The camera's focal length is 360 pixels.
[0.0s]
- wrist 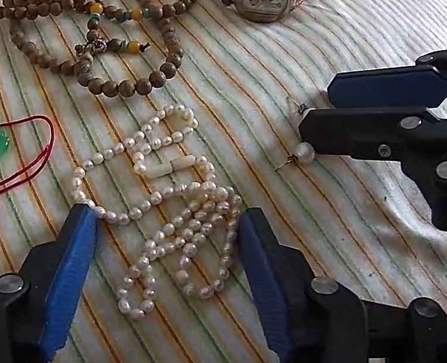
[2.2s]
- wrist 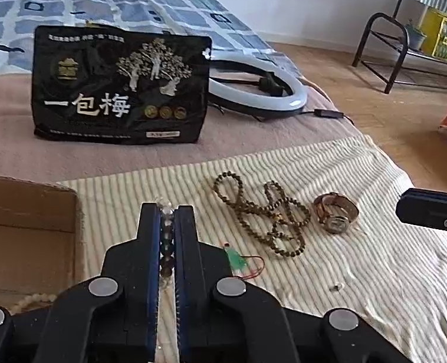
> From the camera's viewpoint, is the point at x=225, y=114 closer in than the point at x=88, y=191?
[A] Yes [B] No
[B] No
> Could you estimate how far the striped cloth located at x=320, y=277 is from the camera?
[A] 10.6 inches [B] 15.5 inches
[B] 15.5 inches
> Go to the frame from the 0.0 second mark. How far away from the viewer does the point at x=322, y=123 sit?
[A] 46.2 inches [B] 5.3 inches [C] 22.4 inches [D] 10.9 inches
[B] 5.3 inches
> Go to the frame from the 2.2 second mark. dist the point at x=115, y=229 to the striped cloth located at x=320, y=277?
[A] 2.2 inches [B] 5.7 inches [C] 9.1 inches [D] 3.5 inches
[C] 9.1 inches
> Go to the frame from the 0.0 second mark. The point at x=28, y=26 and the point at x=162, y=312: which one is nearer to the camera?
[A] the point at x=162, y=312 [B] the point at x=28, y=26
[A] the point at x=162, y=312
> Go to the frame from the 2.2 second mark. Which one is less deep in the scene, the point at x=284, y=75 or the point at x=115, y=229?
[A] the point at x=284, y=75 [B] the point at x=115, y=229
[B] the point at x=115, y=229
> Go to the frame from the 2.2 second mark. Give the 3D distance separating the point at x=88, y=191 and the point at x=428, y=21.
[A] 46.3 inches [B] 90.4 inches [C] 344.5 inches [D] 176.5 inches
[B] 90.4 inches
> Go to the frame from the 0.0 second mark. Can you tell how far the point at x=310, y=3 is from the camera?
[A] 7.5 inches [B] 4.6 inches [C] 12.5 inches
[A] 7.5 inches
